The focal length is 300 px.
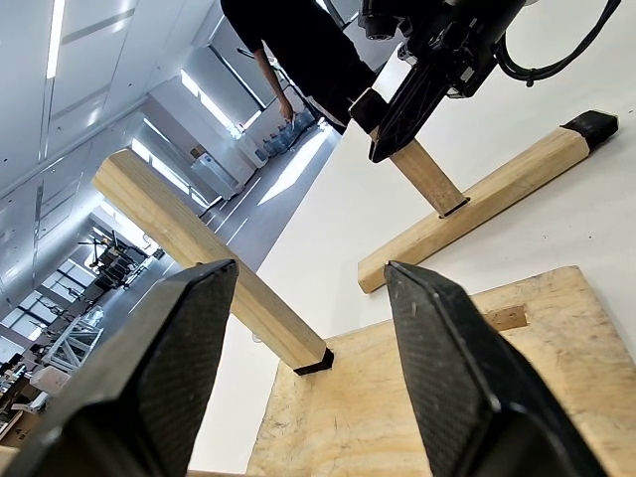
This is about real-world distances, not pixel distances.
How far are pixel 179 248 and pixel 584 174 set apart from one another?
31.0 centimetres

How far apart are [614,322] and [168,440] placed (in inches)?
8.16

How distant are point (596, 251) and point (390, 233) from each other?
0.647ft

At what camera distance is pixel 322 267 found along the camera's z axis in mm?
413

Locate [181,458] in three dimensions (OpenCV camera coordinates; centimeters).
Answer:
(-3.0, 4.4, 6.6)

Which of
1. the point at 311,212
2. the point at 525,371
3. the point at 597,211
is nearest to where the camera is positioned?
the point at 525,371

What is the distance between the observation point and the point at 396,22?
0.715 ft

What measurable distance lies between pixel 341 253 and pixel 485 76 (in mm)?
241

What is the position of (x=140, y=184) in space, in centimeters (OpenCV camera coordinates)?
(-12.1, -4.8, 20.7)

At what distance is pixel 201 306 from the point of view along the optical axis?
0.076 m

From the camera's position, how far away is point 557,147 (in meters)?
0.236

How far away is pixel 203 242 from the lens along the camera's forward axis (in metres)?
0.216

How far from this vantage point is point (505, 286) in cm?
18.6

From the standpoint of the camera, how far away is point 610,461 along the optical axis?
0.107 meters

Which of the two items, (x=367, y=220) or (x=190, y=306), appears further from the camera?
(x=367, y=220)

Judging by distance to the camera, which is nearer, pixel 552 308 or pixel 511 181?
pixel 552 308

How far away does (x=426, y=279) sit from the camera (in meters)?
0.077

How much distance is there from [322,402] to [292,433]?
0.030 m

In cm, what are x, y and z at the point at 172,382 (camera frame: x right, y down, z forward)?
(-3.0, 2.6, 6.2)

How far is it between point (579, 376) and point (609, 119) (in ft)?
0.713

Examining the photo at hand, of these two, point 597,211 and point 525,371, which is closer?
point 525,371

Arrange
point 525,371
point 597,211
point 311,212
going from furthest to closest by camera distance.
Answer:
point 311,212 > point 597,211 > point 525,371

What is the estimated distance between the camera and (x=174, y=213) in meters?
0.212
